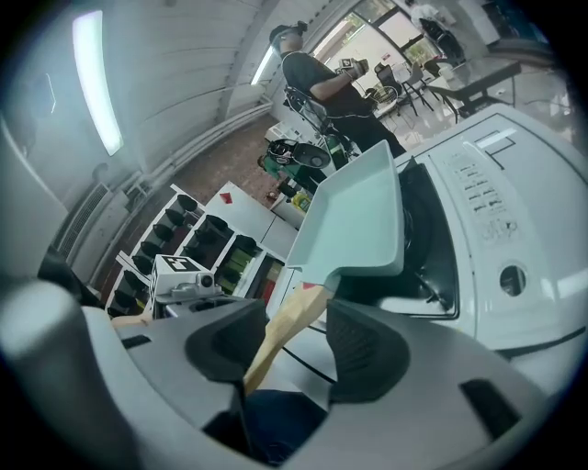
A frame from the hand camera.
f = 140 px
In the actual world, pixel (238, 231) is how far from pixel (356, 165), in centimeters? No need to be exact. 154
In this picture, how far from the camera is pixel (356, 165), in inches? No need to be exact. 8
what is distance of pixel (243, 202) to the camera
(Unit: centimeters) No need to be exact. 174
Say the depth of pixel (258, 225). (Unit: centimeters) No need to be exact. 178
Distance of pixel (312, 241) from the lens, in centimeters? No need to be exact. 24
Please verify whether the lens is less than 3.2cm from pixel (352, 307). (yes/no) No.
